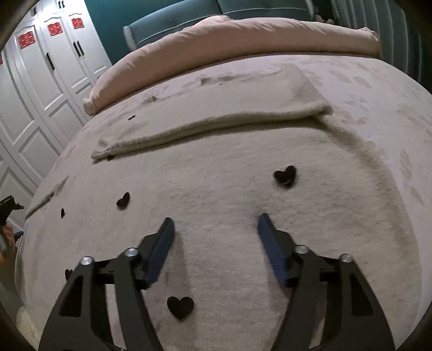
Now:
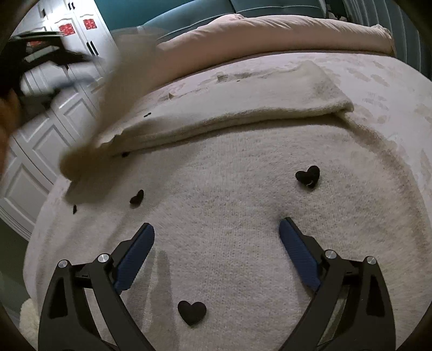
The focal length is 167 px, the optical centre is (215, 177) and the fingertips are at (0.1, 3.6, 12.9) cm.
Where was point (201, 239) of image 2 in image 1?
[184, 237]
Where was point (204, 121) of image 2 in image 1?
[186, 124]
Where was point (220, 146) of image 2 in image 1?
[201, 149]
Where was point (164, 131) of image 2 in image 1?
[148, 135]
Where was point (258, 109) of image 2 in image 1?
[238, 113]
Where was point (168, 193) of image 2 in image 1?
[152, 195]
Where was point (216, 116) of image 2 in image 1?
[198, 119]
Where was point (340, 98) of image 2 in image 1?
[319, 102]
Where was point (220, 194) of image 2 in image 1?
[201, 194]
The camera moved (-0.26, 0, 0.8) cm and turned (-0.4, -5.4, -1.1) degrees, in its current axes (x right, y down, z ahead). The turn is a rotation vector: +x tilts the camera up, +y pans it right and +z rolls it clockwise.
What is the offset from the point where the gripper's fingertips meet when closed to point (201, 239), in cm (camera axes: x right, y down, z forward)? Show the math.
Same point in image 1: (184, 237)
Lens distortion: small
Without the rotation = (184, 237) rotated by (0.4, 5.4, 1.1) degrees = (199, 234)
Shift in y = 234 - 239 = -5 px, too small to triangulate
Depth by eye ~ 11.2 cm
Right of the camera ~ -1.0 cm
Down from the camera ~ 4.4 cm
From the fingertips = (right, down, depth) - fingertips = (-1.0, 4.4, 11.2) - (0.1, 3.6, 12.9) = (-1.1, 0.8, -1.7) cm
Would the fingertips close on that exact spot? yes
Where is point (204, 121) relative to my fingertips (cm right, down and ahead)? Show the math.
Same point in image 1: (186, 124)
Lens distortion: small
Without the rotation = (186, 124) rotated by (0.4, 5.4, 1.1) degrees = (203, 123)
Shift in y = 123 - 121 = 2 px, too small to triangulate
Depth by eye ~ 20.3 cm
Right of the camera ~ -1.4 cm
Down from the camera ~ -7.2 cm
From the fingertips = (right, down, depth) - fingertips = (-1.4, -7.2, 20.3) - (0.1, 3.6, 12.9) = (-1.5, -10.8, 7.4) cm
Would the fingertips close on that exact spot? no
